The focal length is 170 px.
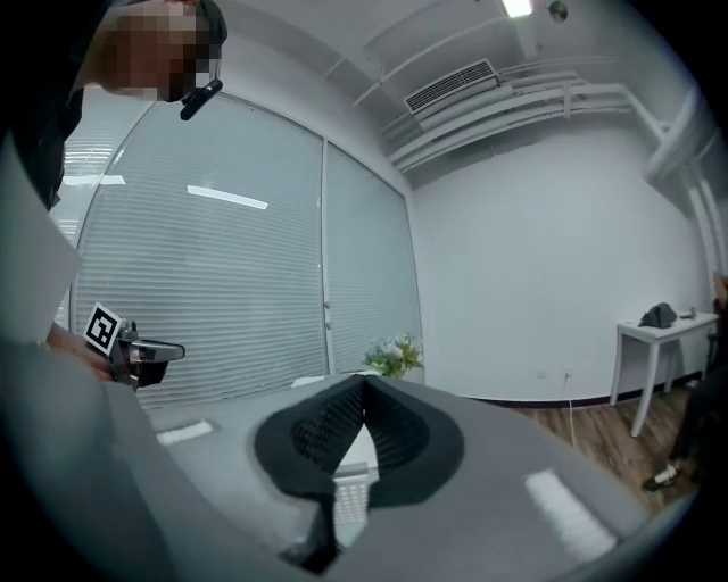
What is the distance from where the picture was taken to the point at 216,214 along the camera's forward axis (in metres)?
0.546

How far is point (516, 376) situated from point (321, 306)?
1869mm

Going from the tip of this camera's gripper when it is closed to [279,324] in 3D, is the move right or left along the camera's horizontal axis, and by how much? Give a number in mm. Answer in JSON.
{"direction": "left", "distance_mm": 372}

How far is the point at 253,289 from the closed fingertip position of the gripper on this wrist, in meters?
0.708

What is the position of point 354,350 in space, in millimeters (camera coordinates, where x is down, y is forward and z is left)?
(361, 999, 64)

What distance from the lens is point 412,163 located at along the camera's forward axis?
5.682 feet

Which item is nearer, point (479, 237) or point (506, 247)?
point (506, 247)

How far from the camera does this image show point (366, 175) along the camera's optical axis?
4.463 ft

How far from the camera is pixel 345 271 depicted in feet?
3.390

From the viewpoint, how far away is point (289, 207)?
0.804 metres

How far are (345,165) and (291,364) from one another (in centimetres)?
140.7

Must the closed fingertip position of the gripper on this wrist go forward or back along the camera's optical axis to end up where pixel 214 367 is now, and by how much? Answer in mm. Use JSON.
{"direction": "forward", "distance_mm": 378}

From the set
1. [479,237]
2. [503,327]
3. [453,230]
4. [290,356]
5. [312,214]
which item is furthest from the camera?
[453,230]

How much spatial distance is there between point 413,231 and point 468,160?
1159 millimetres

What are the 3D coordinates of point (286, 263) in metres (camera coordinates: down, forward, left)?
(-0.130, 0.766, 0.372)

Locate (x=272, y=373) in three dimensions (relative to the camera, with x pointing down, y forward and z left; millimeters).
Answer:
(357, 648, 398)

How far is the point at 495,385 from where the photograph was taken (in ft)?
4.382

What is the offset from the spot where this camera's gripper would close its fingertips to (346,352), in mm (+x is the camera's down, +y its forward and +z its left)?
(304, 841, 99)

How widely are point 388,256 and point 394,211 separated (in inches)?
21.58

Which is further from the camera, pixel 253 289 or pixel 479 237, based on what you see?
pixel 479 237

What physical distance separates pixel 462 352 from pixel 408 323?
0.693m

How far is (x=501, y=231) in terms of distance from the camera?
1.396 m

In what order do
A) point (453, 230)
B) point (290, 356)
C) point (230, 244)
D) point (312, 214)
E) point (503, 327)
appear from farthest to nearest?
point (453, 230) → point (503, 327) → point (312, 214) → point (290, 356) → point (230, 244)

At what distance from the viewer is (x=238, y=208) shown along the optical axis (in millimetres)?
613

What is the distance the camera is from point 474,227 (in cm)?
157.1

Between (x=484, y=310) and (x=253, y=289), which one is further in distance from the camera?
(x=484, y=310)

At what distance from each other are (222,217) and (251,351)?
570 millimetres
